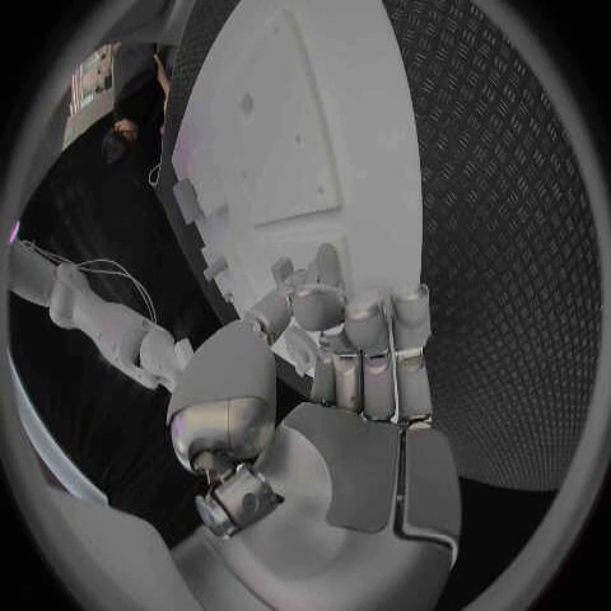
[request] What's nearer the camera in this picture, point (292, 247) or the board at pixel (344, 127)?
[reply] board at pixel (344, 127)
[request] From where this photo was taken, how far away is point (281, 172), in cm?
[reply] 11.3
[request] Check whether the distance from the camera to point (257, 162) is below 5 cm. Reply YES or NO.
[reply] NO
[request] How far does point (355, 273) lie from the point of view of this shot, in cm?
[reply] 13.2
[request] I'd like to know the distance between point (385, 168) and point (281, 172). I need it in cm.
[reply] 7.2
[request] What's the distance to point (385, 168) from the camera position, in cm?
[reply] 8.3
